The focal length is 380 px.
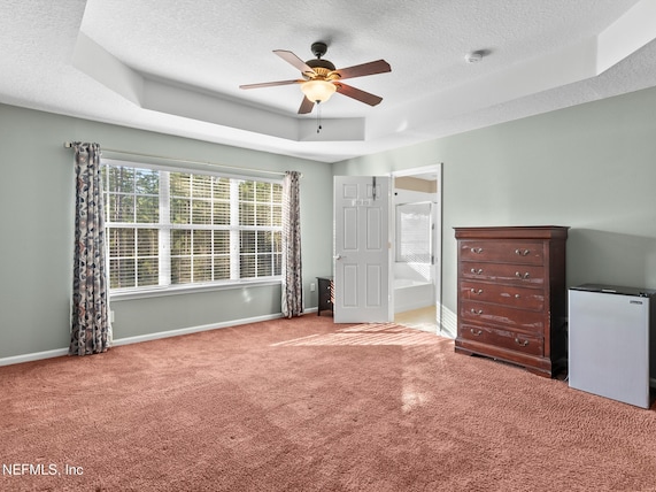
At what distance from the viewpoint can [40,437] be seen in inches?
91.0

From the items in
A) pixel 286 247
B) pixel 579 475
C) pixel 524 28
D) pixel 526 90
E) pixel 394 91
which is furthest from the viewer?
pixel 286 247

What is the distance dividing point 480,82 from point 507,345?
2.51 m

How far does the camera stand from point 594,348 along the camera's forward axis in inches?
117

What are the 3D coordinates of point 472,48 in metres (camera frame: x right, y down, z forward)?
(1.17, -1.59, 3.09)

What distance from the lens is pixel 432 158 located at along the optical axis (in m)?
4.85

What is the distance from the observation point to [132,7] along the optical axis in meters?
2.48

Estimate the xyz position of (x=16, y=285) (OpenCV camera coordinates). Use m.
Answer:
(-3.01, 0.38, 3.65)

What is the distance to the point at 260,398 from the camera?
2.86 metres

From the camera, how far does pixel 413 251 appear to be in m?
7.03

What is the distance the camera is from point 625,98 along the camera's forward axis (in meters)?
3.30

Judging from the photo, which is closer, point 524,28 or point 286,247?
point 524,28

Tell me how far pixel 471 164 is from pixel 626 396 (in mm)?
2659

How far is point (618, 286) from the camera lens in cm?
322

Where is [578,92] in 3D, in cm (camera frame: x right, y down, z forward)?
(214, -131, 329)

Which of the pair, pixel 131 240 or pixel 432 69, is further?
pixel 131 240

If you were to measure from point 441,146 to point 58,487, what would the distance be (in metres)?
4.66

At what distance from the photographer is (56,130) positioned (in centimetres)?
384

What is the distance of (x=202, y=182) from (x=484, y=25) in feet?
11.8

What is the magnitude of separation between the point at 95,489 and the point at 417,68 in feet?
12.3

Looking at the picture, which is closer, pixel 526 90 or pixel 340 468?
pixel 340 468

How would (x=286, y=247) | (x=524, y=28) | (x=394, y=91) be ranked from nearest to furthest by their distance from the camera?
1. (x=524, y=28)
2. (x=394, y=91)
3. (x=286, y=247)

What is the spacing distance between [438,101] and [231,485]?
12.5 ft
